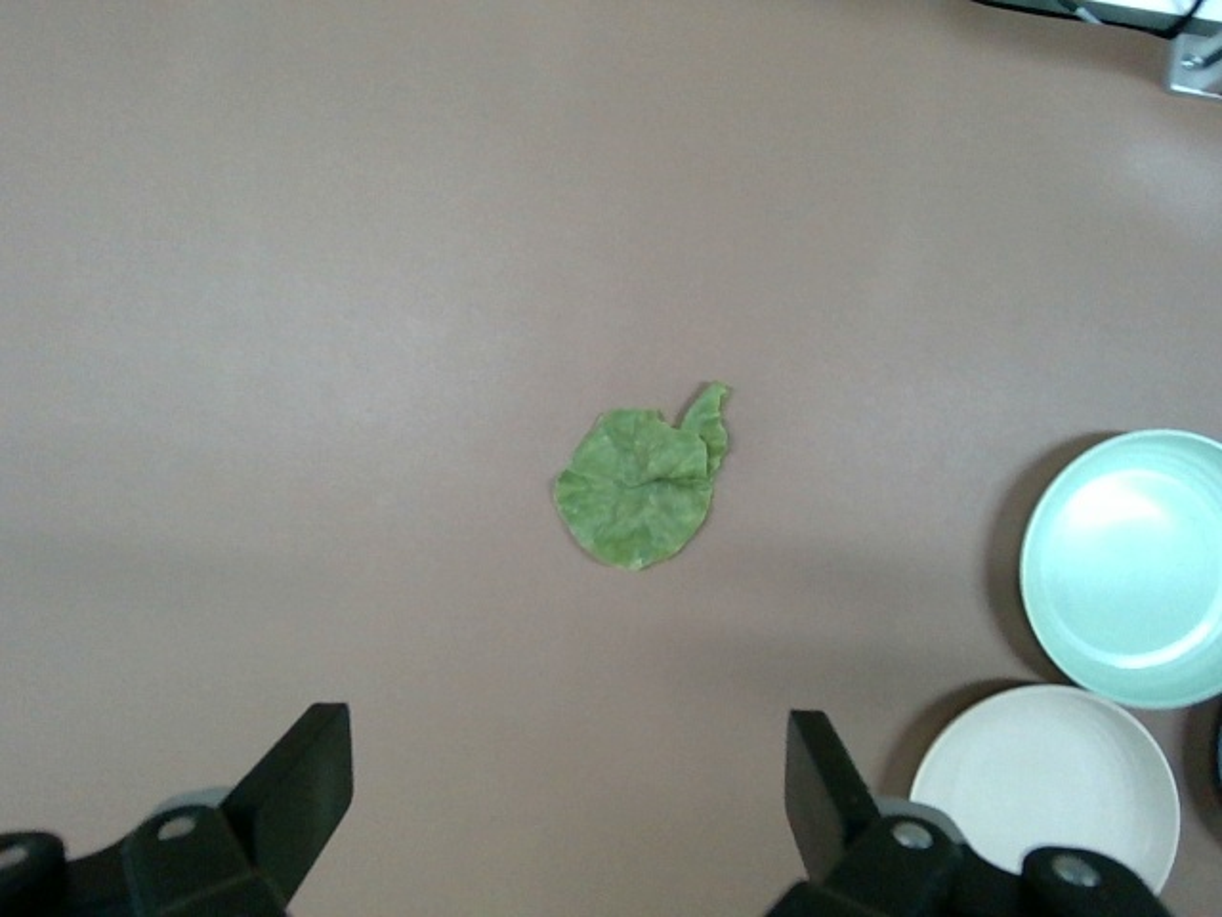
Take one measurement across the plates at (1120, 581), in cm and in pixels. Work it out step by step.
Real size ~ 19.0 cm
Endpoints: (1120, 436), (1120, 700)
Size in pixels = 700 - 436 = 264 px
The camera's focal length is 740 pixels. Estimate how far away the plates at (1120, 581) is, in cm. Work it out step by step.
Depth = focal length * real size / size in pixels = 740 * 19.0 / 264 = 53.3 cm
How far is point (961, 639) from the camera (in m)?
0.546
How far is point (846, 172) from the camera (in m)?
0.535
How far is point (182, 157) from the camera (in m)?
0.518
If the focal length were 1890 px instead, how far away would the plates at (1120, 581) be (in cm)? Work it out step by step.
Depth = focal length * real size / size in pixels = 1890 * 19.0 / 264 = 136.0 cm
